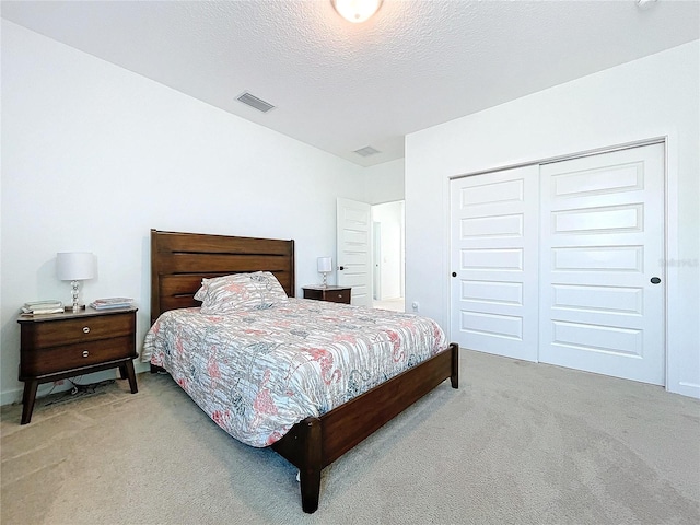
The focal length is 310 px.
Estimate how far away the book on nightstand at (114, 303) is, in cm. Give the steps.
Opposite edges: (88, 306), (134, 302)
True span ~ 36.1 cm
Apparent span = sqrt((134 - 88)**2 + (306 - 302)**2) = 46 px
Distance from the camera = focal length * true span / apparent span = 310 * 36.1 / 46 = 243.3 cm
